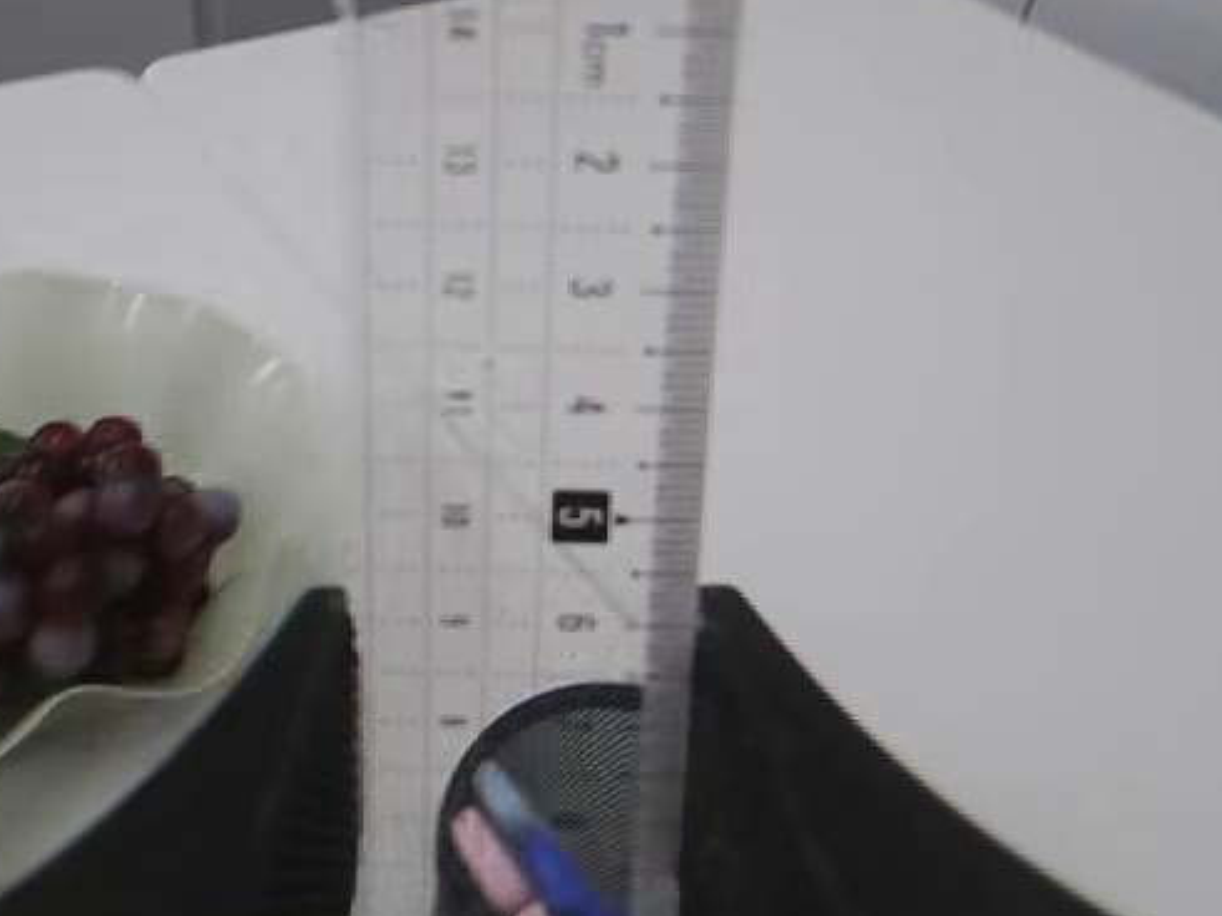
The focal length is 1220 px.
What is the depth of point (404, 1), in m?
0.090
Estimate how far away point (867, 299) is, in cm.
61.8
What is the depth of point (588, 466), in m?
0.100
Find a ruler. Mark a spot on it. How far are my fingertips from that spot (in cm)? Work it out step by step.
Where the fingertips would meet: at (514, 623), depth ~ 12.1 cm
Ruler: at (546, 108), depth ~ 9.2 cm
Forward = object depth - fingertip depth = 9.2 - 12.1 = -2.9 cm
Right of the fingertips ~ 0.3 cm
Down from the fingertips ~ -4.5 cm
Total distance = sqrt(forward**2 + right**2 + down**2) = sqrt((-2.9)**2 + 0.3**2 + (-4.5)**2) = 5.4 cm
